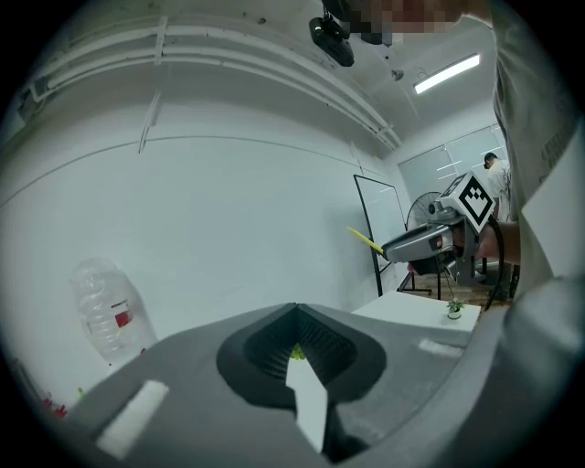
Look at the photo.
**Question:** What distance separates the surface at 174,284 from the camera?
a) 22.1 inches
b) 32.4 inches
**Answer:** a

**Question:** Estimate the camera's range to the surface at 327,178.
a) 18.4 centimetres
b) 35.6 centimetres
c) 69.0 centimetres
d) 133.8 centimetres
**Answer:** d

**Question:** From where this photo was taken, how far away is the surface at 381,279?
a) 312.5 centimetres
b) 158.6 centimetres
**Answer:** b

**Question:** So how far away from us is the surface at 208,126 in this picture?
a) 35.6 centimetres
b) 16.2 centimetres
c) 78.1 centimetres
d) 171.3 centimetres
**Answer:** c

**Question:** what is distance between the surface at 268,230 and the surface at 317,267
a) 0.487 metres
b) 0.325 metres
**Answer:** a

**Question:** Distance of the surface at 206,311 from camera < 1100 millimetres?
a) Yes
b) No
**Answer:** a

